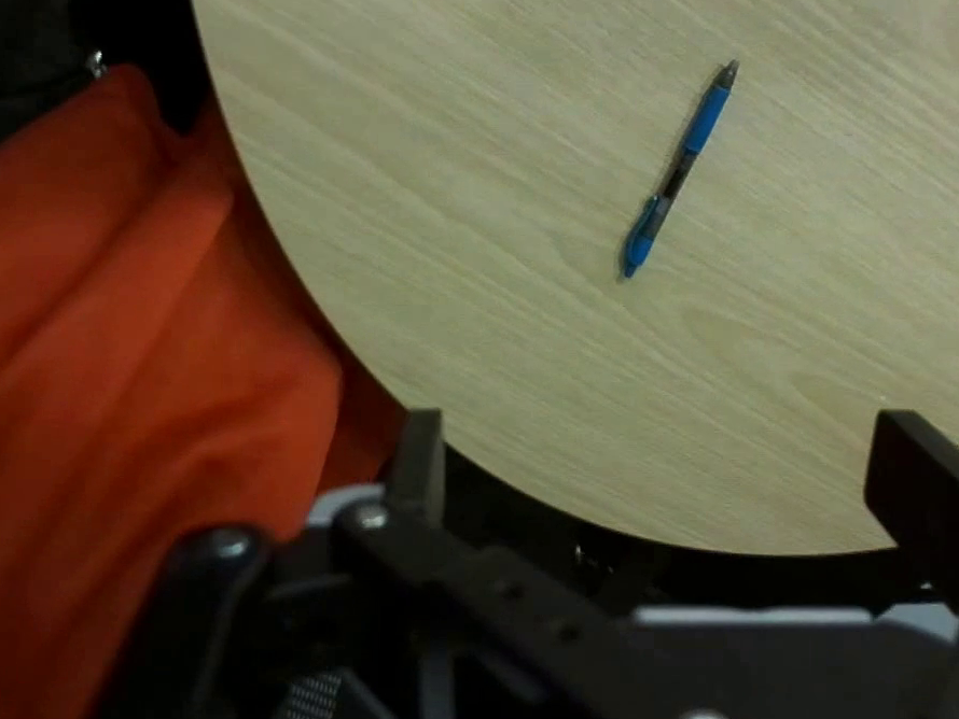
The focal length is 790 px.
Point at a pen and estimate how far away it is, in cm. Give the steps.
Position in the image: (677, 177)
Edge pixels: (622, 275), (737, 61)
Size in the image = sqrt((737 - 622)^2 + (275 - 61)^2) = 243 px
True size: about 14.3 cm
Distance = focal length * true size / size in the image = 790 * 14.3 / 243 = 46.5 cm
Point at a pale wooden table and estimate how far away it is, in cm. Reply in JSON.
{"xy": [941, 284], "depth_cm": 56.6}
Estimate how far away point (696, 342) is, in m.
0.559
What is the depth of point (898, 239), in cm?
53.7
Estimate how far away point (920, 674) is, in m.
0.087
